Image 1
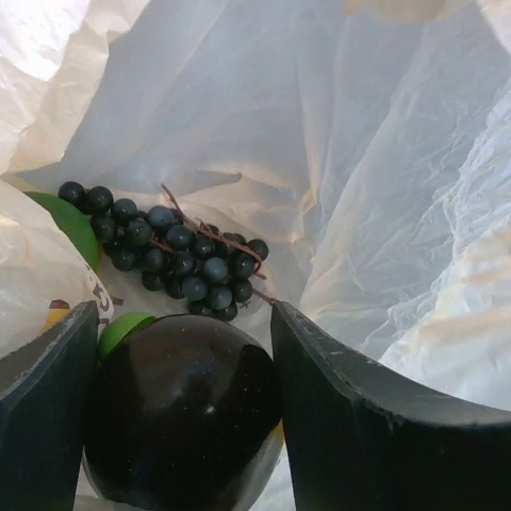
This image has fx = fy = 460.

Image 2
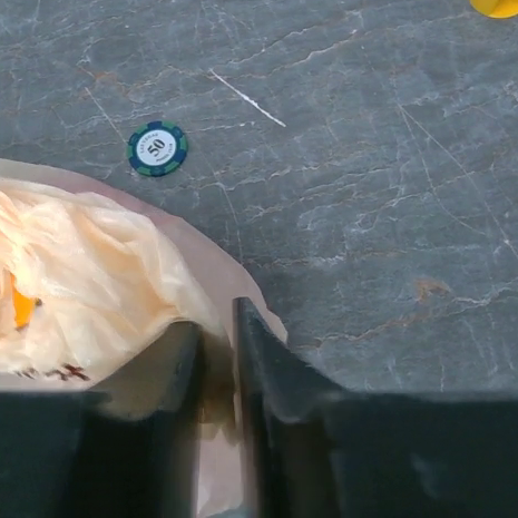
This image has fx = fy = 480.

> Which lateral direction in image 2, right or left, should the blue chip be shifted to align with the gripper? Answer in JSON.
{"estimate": "right"}
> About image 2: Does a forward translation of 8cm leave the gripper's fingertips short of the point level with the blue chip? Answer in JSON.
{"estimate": true}
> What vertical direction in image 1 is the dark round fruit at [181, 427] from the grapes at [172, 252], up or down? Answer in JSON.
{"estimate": "down"}
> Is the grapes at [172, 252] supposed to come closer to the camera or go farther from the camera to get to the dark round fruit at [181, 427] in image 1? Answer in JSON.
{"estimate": "closer"}
